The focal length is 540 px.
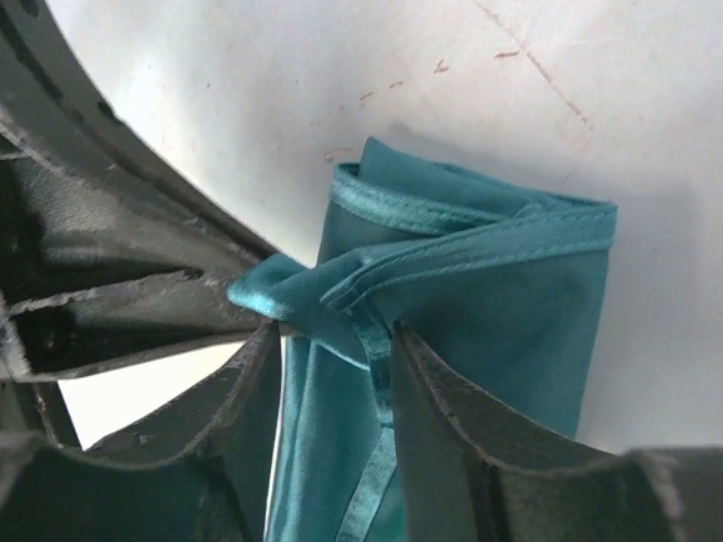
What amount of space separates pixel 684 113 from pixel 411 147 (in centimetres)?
7.0

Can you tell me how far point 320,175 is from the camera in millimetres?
183

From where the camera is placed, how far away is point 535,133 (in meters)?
0.14

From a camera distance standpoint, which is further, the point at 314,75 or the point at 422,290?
the point at 314,75

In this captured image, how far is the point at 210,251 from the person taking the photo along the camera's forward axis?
0.14 meters

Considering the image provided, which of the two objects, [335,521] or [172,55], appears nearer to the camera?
[335,521]

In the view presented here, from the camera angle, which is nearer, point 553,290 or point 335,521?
point 553,290

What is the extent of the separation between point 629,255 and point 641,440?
0.145 feet

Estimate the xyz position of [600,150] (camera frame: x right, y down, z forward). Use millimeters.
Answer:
(57, -29, 131)

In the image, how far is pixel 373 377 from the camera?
147 mm

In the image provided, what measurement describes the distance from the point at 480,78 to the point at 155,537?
0.13 m

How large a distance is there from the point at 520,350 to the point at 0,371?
13.5 centimetres

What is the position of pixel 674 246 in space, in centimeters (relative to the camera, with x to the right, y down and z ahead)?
(7.0, -0.5, 12.3)

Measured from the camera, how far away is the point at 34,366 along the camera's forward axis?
14.0 cm

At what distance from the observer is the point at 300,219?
0.19 m

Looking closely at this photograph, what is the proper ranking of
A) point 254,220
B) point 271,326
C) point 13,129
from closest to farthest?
point 13,129 < point 271,326 < point 254,220

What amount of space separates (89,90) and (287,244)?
8.1 cm

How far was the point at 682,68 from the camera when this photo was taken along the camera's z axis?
0.12 metres

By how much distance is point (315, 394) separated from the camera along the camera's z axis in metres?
0.15

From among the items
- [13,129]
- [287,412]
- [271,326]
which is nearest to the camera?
[13,129]

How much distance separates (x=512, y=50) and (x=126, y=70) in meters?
0.19

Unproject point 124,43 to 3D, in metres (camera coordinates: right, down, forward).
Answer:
(-0.112, -0.108, 0.249)

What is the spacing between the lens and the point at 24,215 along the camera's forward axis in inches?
5.27
